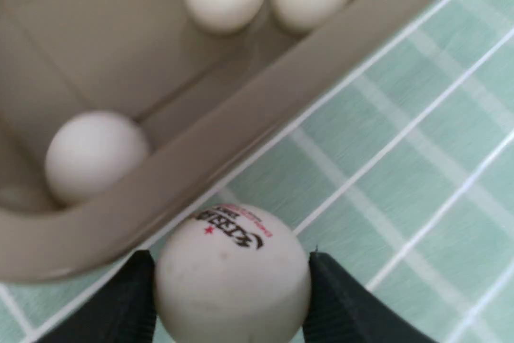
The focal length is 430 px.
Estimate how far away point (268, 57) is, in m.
0.216
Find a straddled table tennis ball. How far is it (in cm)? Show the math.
Position in the image: (232, 274)
Edges: (155, 273), (309, 273)
Apparent span = 309 - 155 = 154 px
Actual span ≈ 3.7 cm
Depth = focal length · actual span / apparent span = 430 · 3.7 / 154 = 10.3 cm
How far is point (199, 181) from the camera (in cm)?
9.8
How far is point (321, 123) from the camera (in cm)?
21.1
